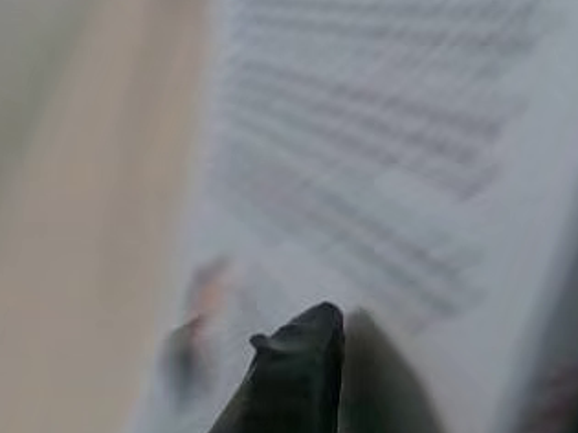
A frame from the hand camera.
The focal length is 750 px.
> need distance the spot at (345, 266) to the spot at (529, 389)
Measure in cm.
4.5 cm
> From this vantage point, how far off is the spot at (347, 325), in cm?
10.8 cm
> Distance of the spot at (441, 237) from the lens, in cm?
9.1 cm
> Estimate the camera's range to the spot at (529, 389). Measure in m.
0.073 m
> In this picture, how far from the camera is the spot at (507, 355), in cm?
7.5 cm
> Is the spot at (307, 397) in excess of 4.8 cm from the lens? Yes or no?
Yes
